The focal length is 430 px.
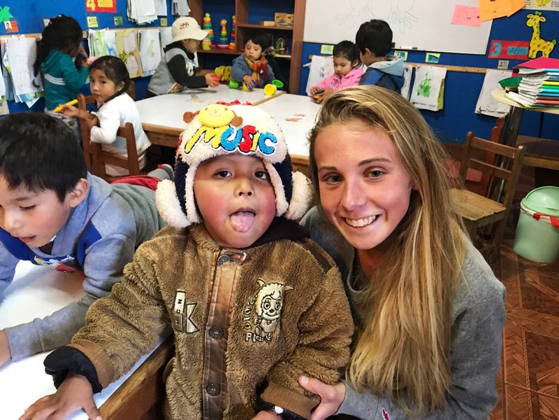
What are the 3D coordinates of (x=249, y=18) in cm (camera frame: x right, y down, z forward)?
(-37, -231, 518)

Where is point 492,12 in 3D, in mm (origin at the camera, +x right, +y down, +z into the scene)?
(2089, -1932, 4207)

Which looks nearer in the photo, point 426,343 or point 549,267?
point 426,343

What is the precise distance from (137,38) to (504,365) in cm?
432

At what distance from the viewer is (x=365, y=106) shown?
885 mm

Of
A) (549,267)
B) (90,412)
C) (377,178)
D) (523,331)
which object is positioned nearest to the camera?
(90,412)

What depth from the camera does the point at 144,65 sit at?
182 inches

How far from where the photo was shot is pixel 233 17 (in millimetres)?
5238

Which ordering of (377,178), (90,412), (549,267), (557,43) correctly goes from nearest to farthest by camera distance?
(90,412), (377,178), (549,267), (557,43)

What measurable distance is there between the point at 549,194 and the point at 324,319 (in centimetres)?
247

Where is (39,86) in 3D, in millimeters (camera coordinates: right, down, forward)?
(-1916, -985, 3420)

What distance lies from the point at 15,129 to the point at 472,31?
4513 millimetres

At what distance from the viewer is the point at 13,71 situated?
3.18 meters

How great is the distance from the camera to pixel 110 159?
8.15 feet

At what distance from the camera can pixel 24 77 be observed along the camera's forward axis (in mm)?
3270

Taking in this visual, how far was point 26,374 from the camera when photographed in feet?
2.62

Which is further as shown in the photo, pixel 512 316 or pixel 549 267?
pixel 549 267

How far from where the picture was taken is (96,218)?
100cm

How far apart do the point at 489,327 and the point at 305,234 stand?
1.43 ft

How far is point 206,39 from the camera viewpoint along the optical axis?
203 inches

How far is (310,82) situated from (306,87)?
0.14 m

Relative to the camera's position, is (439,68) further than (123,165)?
Yes

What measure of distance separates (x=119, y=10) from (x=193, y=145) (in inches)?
162
